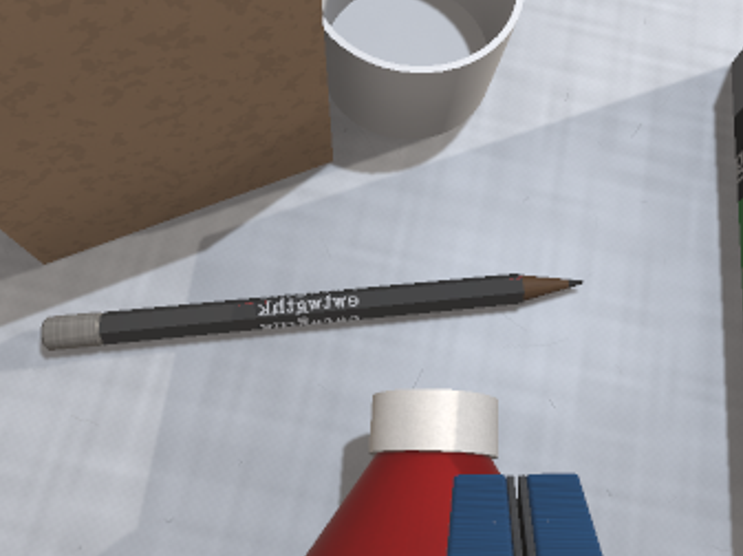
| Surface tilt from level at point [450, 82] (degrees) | 87° |
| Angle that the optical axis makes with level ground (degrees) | 73° |
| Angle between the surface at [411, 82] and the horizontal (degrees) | 88° |
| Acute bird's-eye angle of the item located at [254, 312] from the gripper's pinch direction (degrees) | 7° |
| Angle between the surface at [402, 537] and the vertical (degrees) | 53° |
